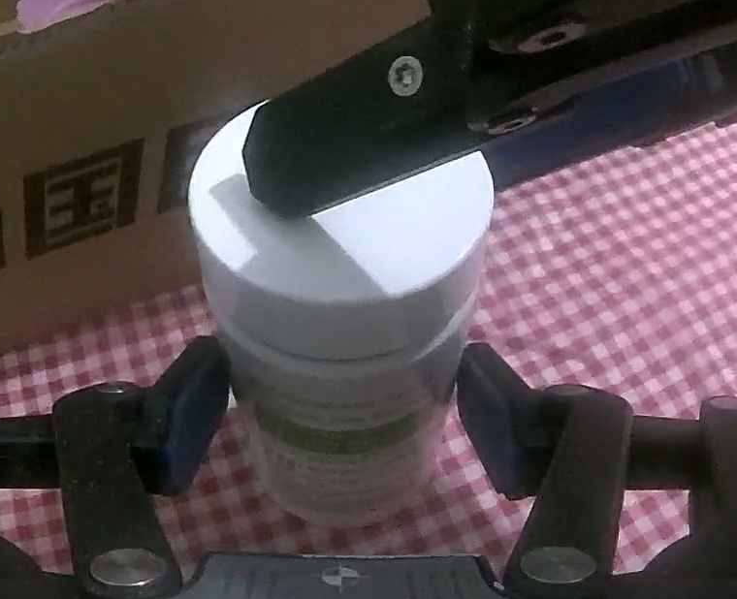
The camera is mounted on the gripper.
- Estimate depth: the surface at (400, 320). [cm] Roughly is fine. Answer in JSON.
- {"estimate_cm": 11}
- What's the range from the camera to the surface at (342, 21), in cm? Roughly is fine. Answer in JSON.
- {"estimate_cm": 18}
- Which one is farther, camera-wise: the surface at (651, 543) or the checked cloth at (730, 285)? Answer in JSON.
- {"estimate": "checked cloth at (730, 285)"}
